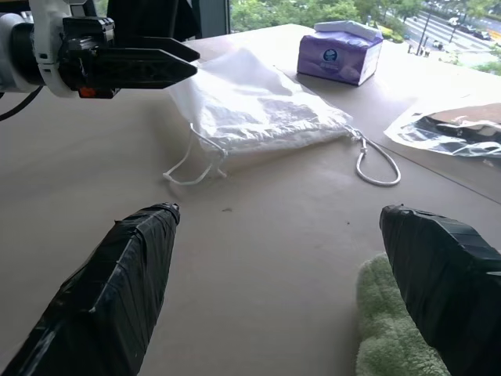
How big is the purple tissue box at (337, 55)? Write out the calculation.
Real span ~ 12.9 cm
Opposite edges: (300, 49), (377, 62)
Span in pixels = sqrt((377 - 300)**2 + (62 - 49)**2) = 78 px
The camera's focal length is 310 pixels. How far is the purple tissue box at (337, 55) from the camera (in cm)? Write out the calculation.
Distance = focal length * real span / span in pixels = 310 * 12.9 / 78 = 51.3 cm
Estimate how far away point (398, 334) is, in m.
0.149
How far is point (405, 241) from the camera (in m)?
0.084
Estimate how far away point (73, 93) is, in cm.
25.6
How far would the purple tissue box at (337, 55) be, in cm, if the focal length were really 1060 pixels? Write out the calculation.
Distance = focal length * real span / span in pixels = 1060 * 12.9 / 78 = 175.3 cm
